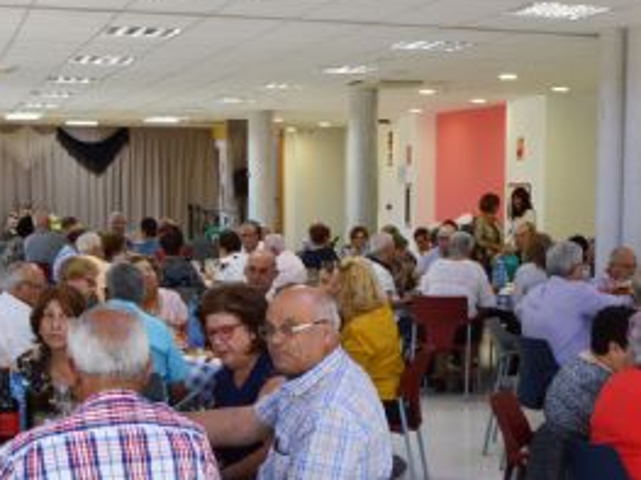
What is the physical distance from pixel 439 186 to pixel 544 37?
1178 cm

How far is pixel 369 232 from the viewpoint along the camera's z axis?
15116 mm

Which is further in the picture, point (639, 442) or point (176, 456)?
point (639, 442)

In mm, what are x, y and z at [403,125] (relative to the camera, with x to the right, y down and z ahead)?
(1620, -2220, 24786)

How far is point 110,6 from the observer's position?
1005 cm

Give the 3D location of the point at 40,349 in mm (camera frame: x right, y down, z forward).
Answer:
(-1156, 456, 5329)

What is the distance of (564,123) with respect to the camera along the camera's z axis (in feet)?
61.3

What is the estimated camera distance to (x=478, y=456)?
7.67m

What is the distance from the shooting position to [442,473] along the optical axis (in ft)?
23.8

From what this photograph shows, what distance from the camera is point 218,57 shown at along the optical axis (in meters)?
13.8

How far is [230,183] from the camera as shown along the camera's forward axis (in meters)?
28.3

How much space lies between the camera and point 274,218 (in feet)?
73.0

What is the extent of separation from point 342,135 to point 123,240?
19.6m

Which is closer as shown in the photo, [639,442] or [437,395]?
[639,442]

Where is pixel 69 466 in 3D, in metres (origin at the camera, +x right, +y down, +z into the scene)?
(-0.59, 0.54, 3.04)

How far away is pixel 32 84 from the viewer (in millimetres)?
17729

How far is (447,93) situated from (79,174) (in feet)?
44.5

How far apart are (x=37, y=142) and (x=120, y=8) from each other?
20.5 meters

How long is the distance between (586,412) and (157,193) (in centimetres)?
2640

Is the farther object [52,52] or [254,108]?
[254,108]

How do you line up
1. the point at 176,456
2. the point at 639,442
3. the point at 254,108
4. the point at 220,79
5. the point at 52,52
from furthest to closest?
the point at 254,108 → the point at 220,79 → the point at 52,52 → the point at 639,442 → the point at 176,456

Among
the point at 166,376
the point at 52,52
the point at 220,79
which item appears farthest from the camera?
the point at 220,79

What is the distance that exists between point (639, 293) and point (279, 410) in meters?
3.52
